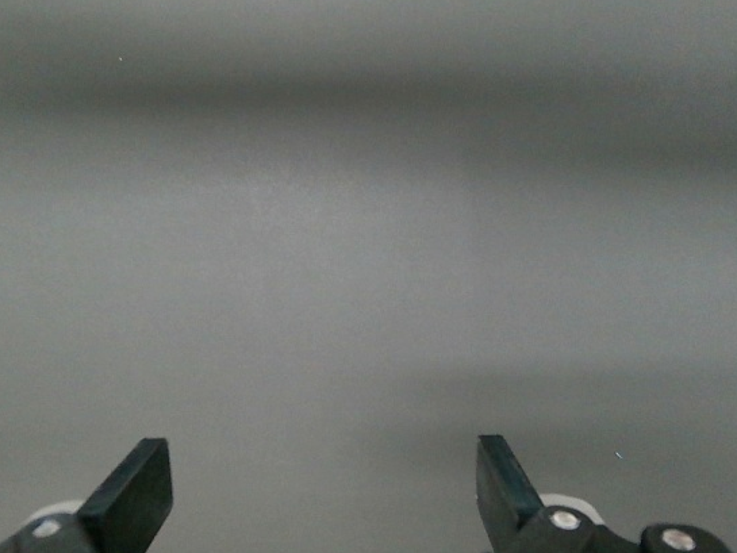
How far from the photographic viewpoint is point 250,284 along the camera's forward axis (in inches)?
20.24

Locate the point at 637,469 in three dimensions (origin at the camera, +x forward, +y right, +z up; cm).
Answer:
(50.2, 25.6, -18.4)

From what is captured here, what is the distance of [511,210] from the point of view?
19.78 inches

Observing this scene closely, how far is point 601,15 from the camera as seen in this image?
49.6 centimetres

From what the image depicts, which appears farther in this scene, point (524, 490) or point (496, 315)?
point (496, 315)

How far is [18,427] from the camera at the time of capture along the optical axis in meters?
0.527

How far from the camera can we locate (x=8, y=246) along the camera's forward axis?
523mm

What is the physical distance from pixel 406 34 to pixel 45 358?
0.485 metres

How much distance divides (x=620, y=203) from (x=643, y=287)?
0.082m

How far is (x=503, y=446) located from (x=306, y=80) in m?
0.449

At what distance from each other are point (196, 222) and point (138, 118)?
4.74 inches

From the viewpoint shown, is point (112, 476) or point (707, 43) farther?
point (707, 43)

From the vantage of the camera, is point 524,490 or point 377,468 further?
point 377,468

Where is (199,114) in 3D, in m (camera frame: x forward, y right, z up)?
(0.513, -0.168, 0.161)

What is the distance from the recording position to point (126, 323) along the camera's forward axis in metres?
0.520

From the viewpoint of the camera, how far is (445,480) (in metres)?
0.509

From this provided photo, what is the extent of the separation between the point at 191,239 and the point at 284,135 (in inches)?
5.44

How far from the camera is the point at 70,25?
51.7 centimetres

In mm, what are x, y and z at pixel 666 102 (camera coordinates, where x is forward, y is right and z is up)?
(495, 281, 165)

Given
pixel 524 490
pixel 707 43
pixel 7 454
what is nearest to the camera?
pixel 524 490

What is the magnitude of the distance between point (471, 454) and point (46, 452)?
0.428m

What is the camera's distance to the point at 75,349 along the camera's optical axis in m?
0.522

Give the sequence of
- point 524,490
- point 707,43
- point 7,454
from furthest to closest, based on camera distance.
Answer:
point 7,454, point 707,43, point 524,490
